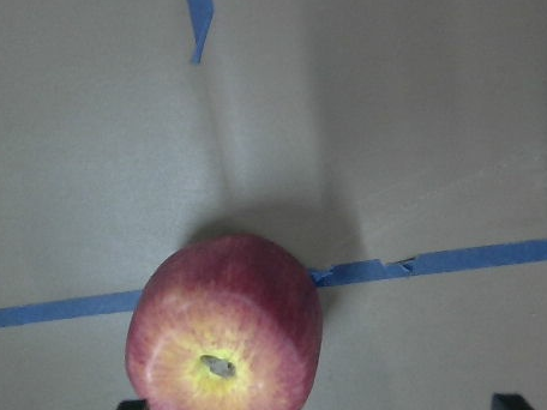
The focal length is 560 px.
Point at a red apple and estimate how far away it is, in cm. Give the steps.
Position in the image: (224, 341)
Edges: (133, 315), (317, 361)
Span in the image = sqrt((317 - 133)^2 + (361 - 315)^2) = 190 px
Physical span ≈ 6.8 cm
Depth = focal length * physical span / span in the image = 560 * 6.8 / 190 = 20.0 cm
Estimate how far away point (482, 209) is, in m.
0.226
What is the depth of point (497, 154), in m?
0.219
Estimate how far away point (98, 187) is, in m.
0.243
